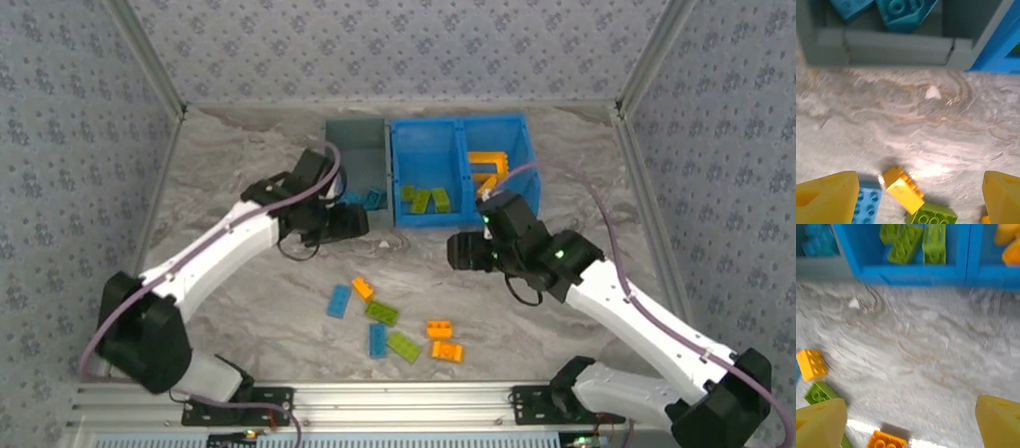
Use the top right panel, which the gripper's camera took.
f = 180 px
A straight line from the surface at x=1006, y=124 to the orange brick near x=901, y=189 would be 185 millimeters long.
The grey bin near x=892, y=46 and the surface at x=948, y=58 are 55 millimeters apart.
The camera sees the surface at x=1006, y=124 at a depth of 272 millimeters.
